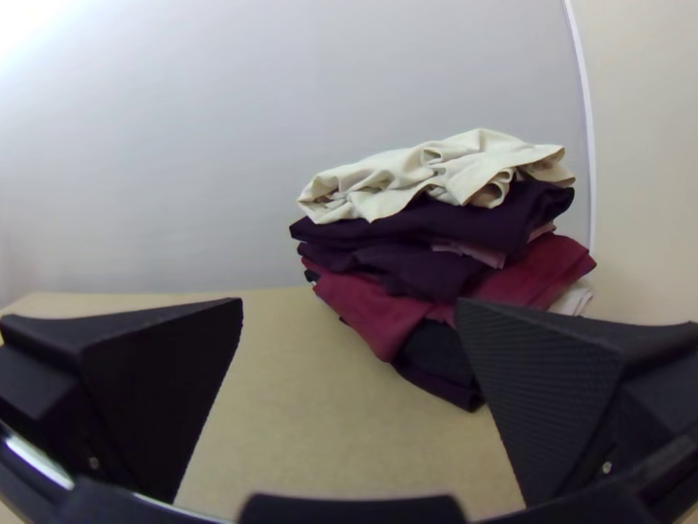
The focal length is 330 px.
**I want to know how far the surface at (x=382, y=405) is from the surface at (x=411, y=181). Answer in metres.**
0.201

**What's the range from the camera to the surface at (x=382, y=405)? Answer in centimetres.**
27.8

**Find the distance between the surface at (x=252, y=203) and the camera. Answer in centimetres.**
60.7

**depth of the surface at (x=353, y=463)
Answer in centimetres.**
21.7

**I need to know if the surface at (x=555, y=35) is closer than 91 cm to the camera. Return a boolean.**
True

